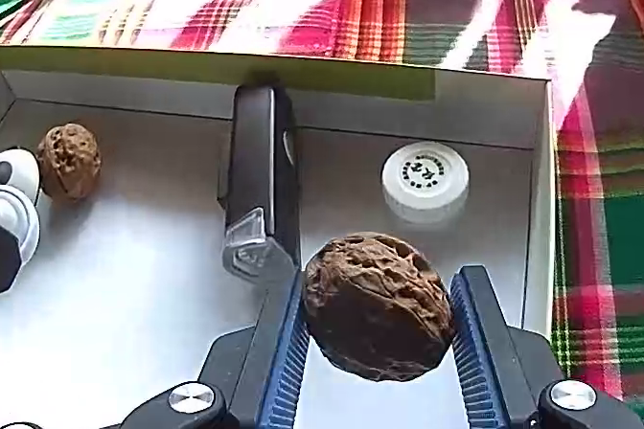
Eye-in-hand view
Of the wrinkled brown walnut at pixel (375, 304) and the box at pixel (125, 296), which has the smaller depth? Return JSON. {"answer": "wrinkled brown walnut"}
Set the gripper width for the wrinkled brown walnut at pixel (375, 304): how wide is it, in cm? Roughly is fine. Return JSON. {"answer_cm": 3}
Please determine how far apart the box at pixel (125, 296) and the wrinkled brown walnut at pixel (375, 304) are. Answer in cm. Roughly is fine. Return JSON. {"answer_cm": 12}
